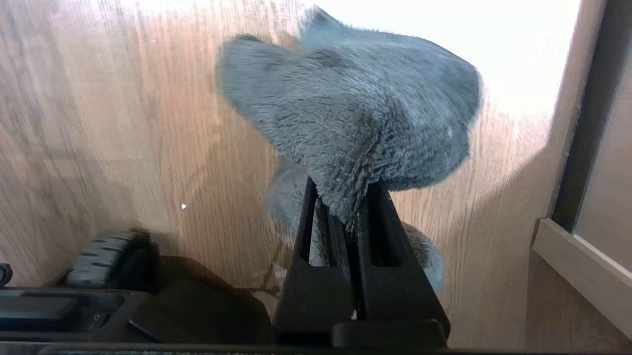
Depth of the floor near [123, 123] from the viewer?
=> 0.473 m
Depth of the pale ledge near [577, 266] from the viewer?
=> 0.430 m
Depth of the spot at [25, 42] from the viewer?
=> 0.438 m
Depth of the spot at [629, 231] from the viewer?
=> 0.372 m
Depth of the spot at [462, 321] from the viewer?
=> 0.589 m
